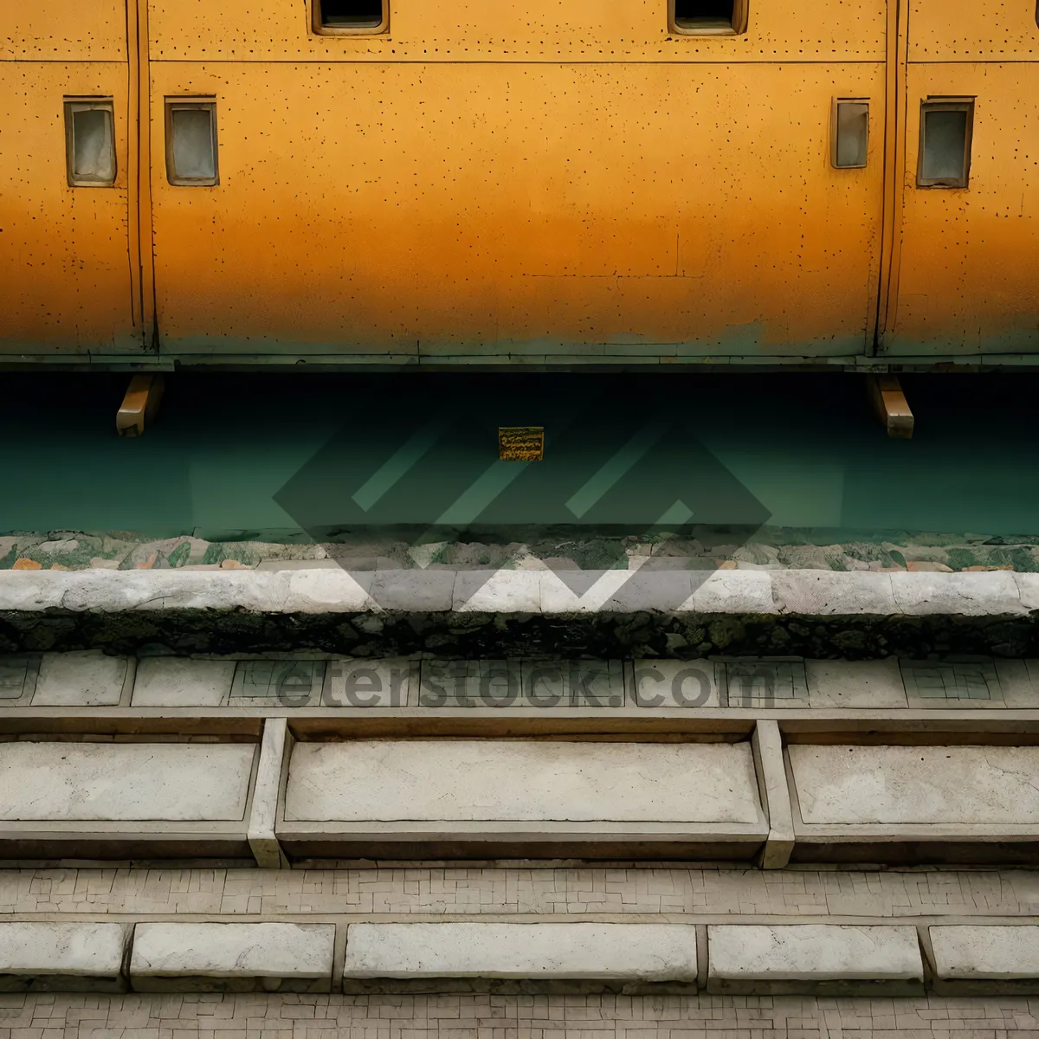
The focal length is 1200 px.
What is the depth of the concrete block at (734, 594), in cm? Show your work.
Endpoints: (692, 595), (773, 598)
True span: about 34.4 cm
Apparent span = sqrt((773 - 692)^2 + (598 - 595)^2) = 81 px
Depth = focal length * true span / apparent span = 1200 * 34.4 / 81 = 509.6 cm
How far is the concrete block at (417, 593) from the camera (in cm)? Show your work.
Endpoints: (369, 589), (453, 592)
True span: about 36.2 cm
Apparent span = sqrt((453 - 369)^2 + (592 - 589)^2) = 84 px
Depth = focal length * true span / apparent span = 1200 * 36.2 / 84 = 517.1 cm
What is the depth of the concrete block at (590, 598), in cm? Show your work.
Endpoints: (539, 576), (632, 574)
True span: about 40.0 cm
Apparent span = sqrt((632 - 539)^2 + (576 - 574)^2) = 93 px
Depth = focal length * true span / apparent span = 1200 * 40.0 / 93 = 516.1 cm
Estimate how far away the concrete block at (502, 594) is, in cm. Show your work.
Endpoints: (453, 591), (540, 591)
True span: about 37.5 cm
Apparent span = 540 - 453 = 87 px
Depth = focal length * true span / apparent span = 1200 * 37.5 / 87 = 517.2 cm
